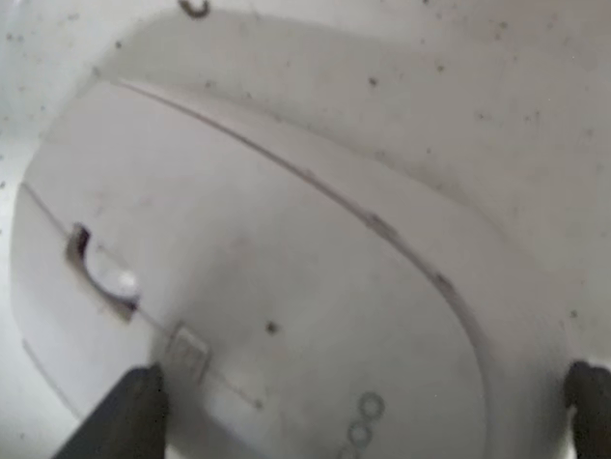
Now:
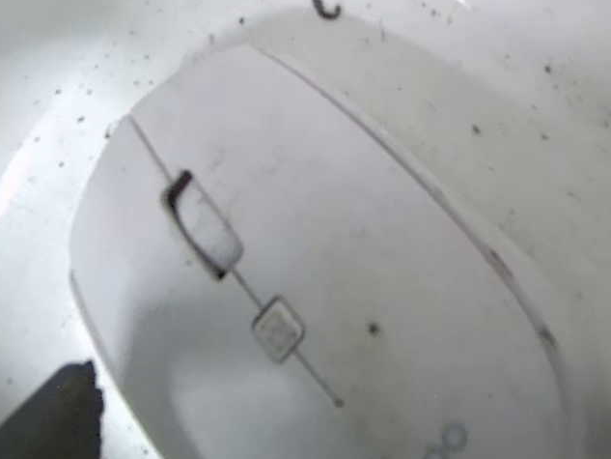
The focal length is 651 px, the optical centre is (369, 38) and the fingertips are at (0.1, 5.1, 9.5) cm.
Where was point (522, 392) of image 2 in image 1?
[428, 345]
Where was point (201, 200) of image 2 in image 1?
[98, 248]
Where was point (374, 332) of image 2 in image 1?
[272, 331]
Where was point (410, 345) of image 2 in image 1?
[309, 332]
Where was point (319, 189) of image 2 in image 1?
[194, 209]
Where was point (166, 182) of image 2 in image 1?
[66, 238]
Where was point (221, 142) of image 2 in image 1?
[100, 188]
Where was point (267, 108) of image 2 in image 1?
[131, 143]
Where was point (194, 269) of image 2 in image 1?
[106, 315]
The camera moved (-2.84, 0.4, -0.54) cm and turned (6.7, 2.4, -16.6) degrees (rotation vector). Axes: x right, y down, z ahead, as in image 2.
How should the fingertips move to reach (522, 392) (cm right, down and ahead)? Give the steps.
Match in image 1: (428, 345)
Lens distortion: small
With the camera's turn undone = (428, 345) rotated by (-6.7, -2.4, 16.6) degrees = (296, 443)
Parallax in x = 296 − 522 = -226 px
Pixels from centre = 296 − 369 = -73 px
Depth = (focal length × move right − pixels from centre × move ahead) ÷ parallax = (651 × (-2.84) − (-73) × (-0.54)) ÷ (-226) = (-1848.84 − 39.42) ÷ (-226) = -1888.26 ÷ (-226) = 8.4 cm
Right of the camera ≈ 2.0 cm
Down from the camera ≈ 4.2 cm
From the fingertips = (right, down, depth) − fingertips = (2.0, 4.2, 8.4) − (0.1, 5.1, 9.5) = (1.9, -0.9, -1.1) cm
Would the fingertips close on that exact spot? maybe
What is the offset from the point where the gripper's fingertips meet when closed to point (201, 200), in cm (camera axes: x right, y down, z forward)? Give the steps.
Match in image 1: (98, 248)
Lens distortion: small
With the camera's turn undone = (98, 248) rotated by (-6.7, -2.4, 16.6) degrees = (-9, 243)
Parallax in x = -9 − 201 = -210 px
Pixels from centre = -9 − 369 = -378 px
Depth = (focal length × move right − pixels from centre × move ahead) ÷ parallax = (651 × (-2.84) − (-378) × (-0.54)) ÷ (-210) = (-1848.84 − 204.12) ÷ (-210) = -2052.96 ÷ (-210) = 9.8 cm
Right of the camera = (x − centre x) × depth ÷ focal length = (201 − 369) × 9.8 ÷ 651 = -2.5 cm
Down from the camera = (y − centre y) × depth ÷ focal length = (200 − 38) × 9.8 ÷ 651 = 2.4 cm
From the fingertips = (right, down, depth) − fingertips = (-2.5, 2.4, 9.8) − (0.1, 5.1, 9.5) = (-2.6, -2.7, 0.3) cm
Would the fingertips close on that exact spot? no
